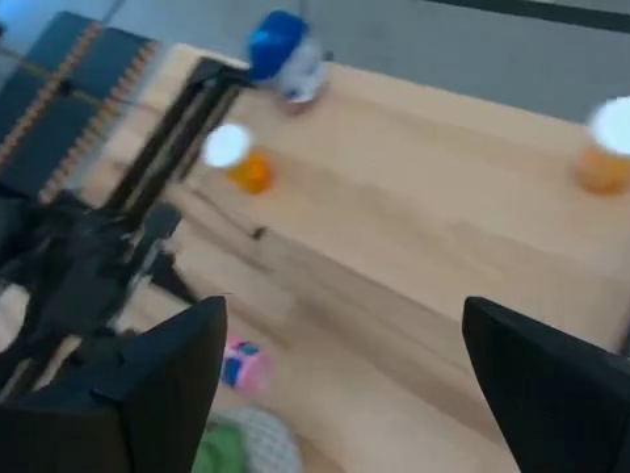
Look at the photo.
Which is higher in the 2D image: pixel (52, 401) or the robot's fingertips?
the robot's fingertips
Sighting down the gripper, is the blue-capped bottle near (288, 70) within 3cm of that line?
no
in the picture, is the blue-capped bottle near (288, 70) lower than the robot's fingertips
no
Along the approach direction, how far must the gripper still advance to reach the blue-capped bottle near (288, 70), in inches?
13.4in
